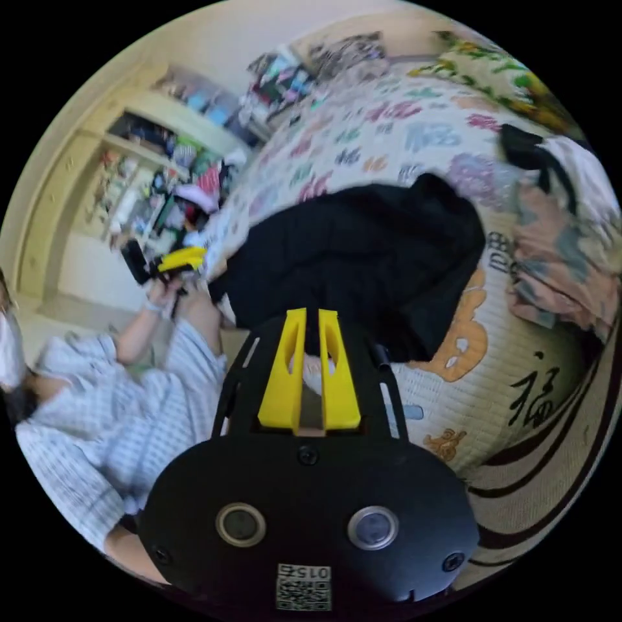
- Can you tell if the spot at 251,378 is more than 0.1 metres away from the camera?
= Nope
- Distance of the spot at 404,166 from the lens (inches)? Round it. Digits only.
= 11
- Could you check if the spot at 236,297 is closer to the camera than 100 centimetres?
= Yep
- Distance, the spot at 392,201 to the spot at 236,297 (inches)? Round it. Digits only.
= 18
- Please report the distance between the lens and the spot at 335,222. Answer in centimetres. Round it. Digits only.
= 33
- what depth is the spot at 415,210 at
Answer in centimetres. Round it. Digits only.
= 23
